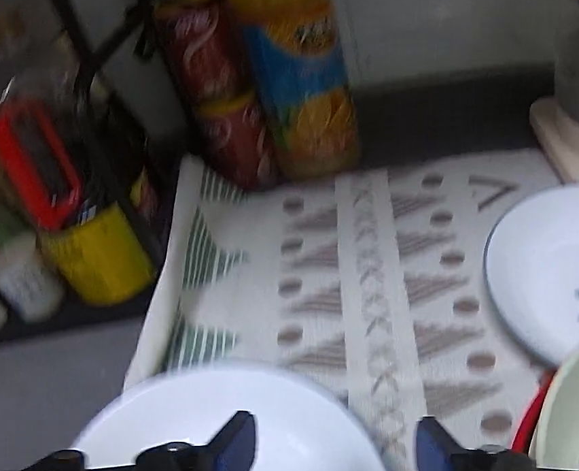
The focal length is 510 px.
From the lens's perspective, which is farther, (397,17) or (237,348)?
(397,17)

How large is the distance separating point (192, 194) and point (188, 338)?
120mm

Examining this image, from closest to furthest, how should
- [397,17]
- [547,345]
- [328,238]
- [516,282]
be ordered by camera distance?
[547,345] → [516,282] → [328,238] → [397,17]

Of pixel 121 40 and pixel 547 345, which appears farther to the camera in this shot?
pixel 121 40

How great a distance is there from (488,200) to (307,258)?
158 mm

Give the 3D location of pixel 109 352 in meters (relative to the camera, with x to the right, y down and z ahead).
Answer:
(-0.151, 0.093, 0.391)

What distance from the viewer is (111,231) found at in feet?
1.185

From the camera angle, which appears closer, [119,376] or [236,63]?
[119,376]

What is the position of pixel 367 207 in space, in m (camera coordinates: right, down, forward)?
(0.067, -0.024, 0.432)

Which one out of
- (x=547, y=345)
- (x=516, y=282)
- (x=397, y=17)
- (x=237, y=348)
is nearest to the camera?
(x=547, y=345)

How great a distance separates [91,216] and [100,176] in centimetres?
4.6

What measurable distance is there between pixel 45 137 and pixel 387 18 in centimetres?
33.3

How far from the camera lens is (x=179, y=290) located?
0.371m

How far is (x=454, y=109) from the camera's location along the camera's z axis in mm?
490

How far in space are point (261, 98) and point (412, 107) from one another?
0.160 meters

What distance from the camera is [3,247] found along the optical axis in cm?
40.4

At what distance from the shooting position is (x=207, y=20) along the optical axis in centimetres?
40.9

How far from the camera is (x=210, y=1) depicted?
1.315ft

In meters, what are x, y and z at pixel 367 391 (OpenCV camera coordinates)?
(0.048, 0.096, 0.299)

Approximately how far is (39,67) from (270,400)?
0.273 meters

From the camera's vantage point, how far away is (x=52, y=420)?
35.4cm

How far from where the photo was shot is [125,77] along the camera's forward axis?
18.09 inches

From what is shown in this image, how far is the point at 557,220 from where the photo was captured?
338mm
